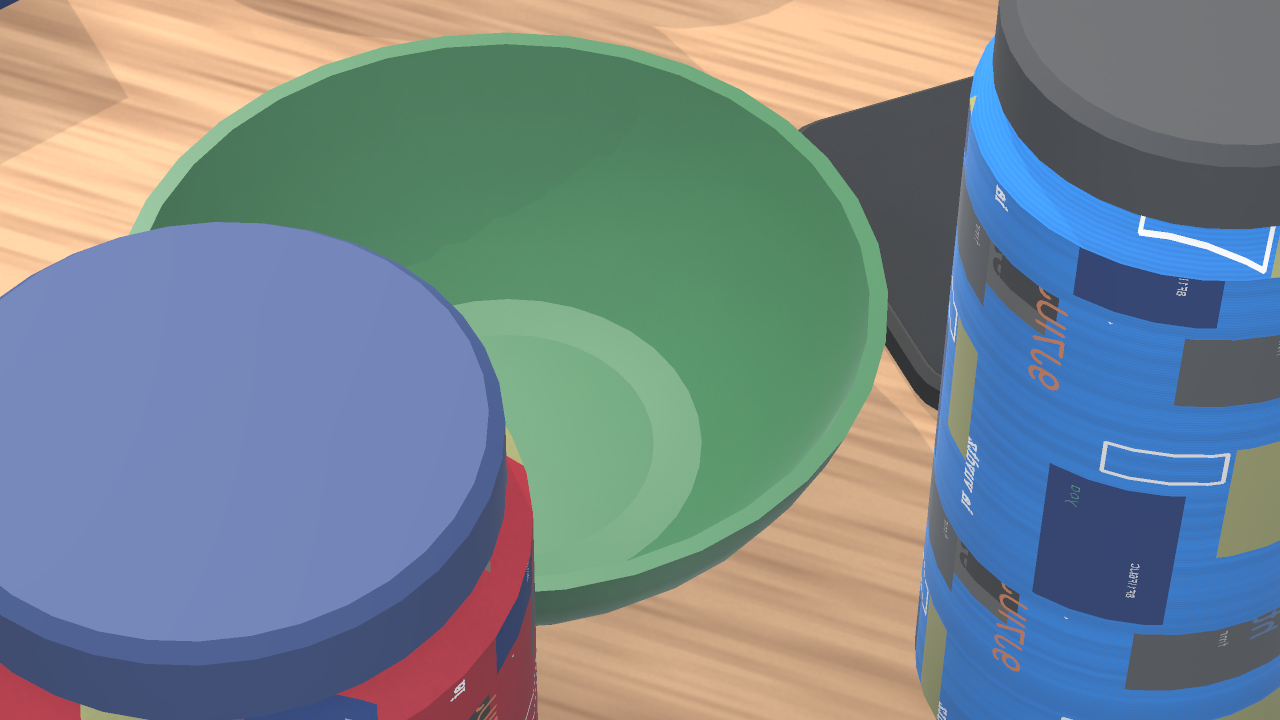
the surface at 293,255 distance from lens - 46cm
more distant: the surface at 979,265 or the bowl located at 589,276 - the bowl located at 589,276
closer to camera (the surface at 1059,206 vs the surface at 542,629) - the surface at 1059,206
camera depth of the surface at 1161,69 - 46cm
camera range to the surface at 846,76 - 67cm
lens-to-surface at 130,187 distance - 65cm
